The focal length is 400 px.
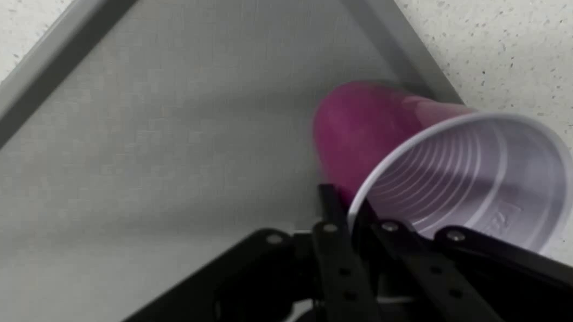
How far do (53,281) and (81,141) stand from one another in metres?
0.117

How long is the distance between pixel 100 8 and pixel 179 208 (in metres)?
0.136

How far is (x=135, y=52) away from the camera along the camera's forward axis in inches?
9.14

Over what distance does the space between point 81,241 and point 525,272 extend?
271mm

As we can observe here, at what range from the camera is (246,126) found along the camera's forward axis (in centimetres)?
26.0

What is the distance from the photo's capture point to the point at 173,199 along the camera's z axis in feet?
0.895

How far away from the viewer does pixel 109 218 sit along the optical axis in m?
0.272

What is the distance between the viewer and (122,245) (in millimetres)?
282

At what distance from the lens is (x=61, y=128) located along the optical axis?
0.243 meters

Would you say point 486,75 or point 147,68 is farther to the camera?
point 486,75

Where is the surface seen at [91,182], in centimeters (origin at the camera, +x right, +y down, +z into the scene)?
(-13.1, 1.5, 26.0)

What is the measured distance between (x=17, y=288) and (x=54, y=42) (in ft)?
0.626

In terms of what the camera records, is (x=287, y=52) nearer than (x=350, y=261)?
No

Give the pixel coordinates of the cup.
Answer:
[367, 129]

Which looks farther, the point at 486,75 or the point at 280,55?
the point at 486,75

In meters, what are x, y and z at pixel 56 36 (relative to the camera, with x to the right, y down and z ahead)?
(-0.124, -0.068, 0.209)

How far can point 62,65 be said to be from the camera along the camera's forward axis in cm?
22.4

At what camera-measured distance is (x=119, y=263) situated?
288 millimetres
